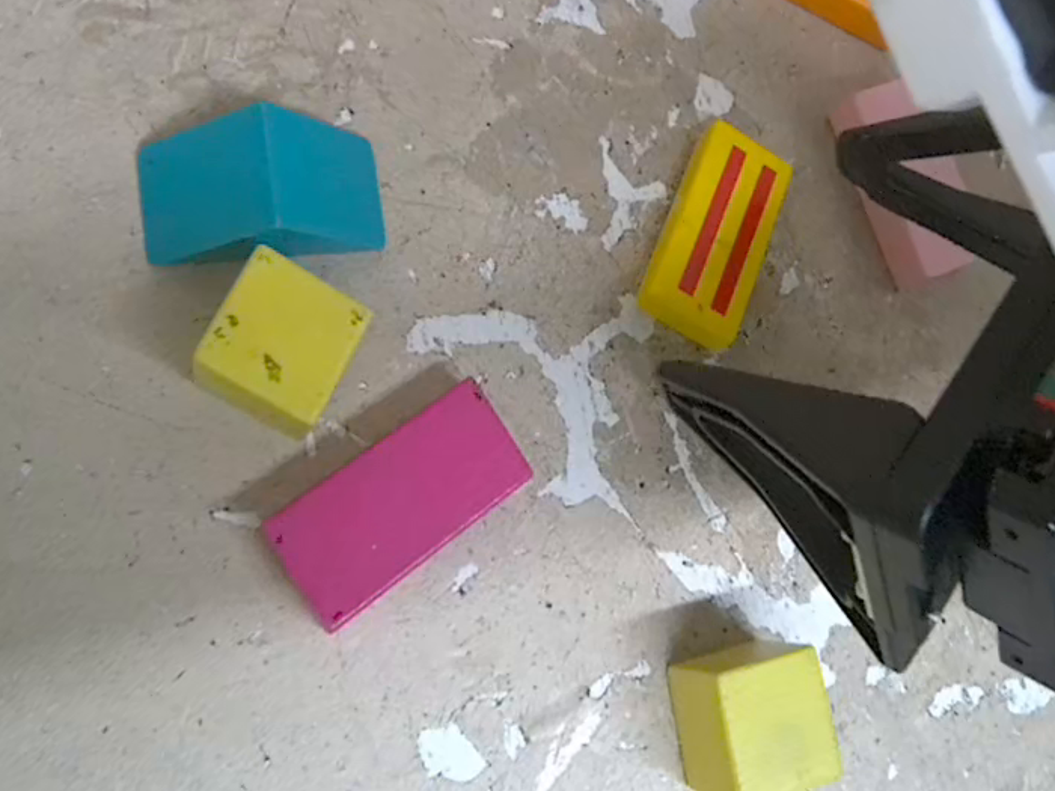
To sit at the horizontal centre of the frame, the teal block near <266, 177> should move right.
The way the magenta block near <376, 522> must go, vertically in the frame, to land at the teal block near <266, 177> is up.
In image terms, the vertical direction the yellow-green cube near <275, 351> must move to reach the teal block near <266, 177> is up.
For horizontal centring in the image, the yellow-green cube near <275, 351> has to move to the right.
